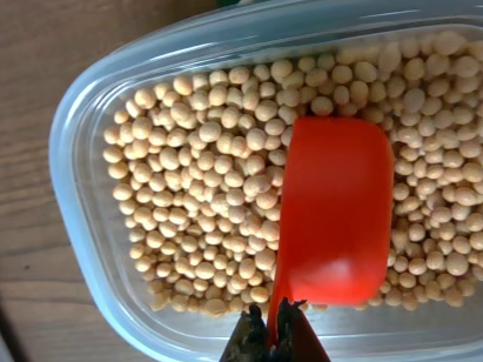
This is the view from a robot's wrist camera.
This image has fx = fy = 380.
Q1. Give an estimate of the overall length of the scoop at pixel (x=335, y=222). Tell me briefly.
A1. 5.5 cm.

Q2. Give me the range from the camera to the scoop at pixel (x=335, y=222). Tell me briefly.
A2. The camera is 10.4 cm from the scoop at pixel (x=335, y=222).

